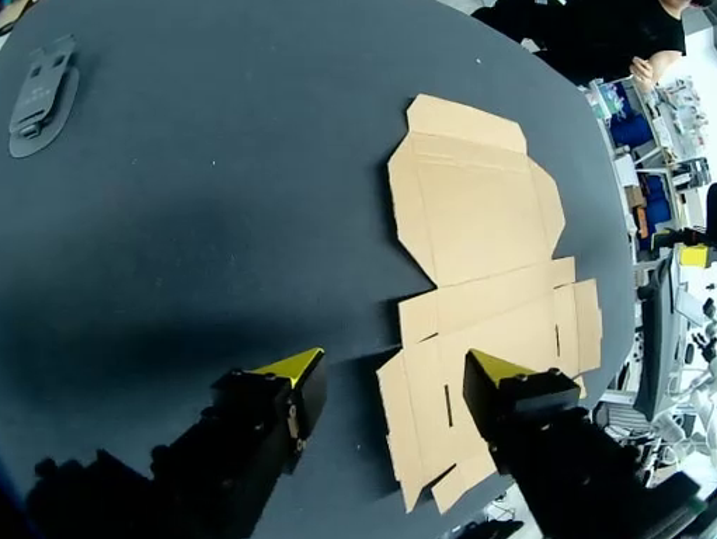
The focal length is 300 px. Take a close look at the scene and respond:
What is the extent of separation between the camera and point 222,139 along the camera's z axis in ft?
0.57

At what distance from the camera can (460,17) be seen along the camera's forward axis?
0.30m

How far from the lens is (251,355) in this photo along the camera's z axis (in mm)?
175

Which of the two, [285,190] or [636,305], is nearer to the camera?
[285,190]

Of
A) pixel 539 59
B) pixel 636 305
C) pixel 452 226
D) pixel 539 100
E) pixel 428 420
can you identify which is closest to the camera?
pixel 428 420

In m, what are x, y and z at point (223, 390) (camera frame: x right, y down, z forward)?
(-0.039, 0.035, 0.073)

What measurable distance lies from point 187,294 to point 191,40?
0.669 ft

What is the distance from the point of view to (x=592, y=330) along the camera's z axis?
1.010 feet

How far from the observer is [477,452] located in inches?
9.45

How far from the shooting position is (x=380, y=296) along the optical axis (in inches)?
8.46

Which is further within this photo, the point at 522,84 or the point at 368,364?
the point at 522,84

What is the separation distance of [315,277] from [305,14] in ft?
0.81

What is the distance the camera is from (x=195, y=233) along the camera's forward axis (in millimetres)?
166

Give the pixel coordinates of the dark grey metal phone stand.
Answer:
(41, 93)

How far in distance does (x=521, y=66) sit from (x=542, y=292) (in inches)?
14.72

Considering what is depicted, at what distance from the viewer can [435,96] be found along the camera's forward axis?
25.6 centimetres

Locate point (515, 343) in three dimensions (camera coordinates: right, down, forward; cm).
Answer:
(16.1, 8.0, 27.1)
